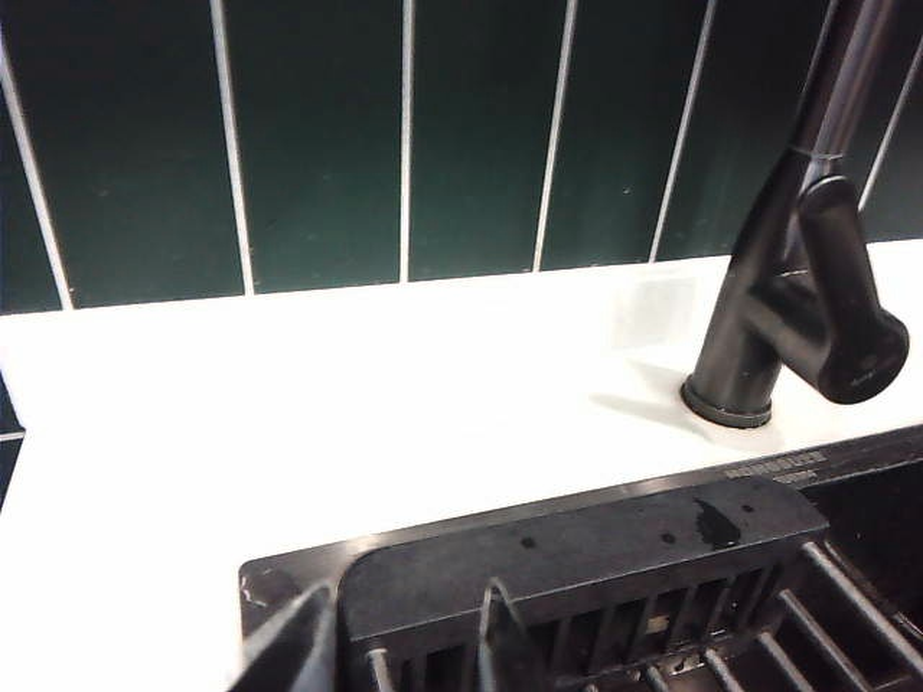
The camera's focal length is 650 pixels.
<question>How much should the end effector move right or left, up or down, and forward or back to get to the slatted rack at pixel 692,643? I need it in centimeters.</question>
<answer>right by 10.9, down by 18.8 and forward by 13.7</answer>
